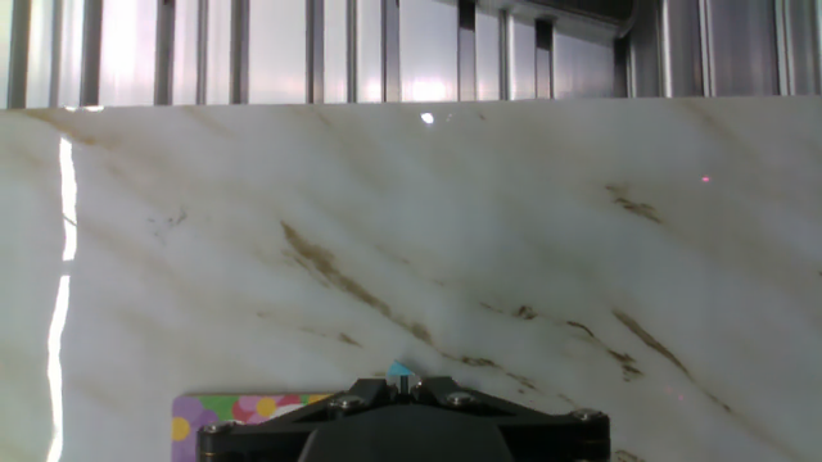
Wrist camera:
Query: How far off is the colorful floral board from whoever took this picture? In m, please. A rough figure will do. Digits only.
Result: 0.29
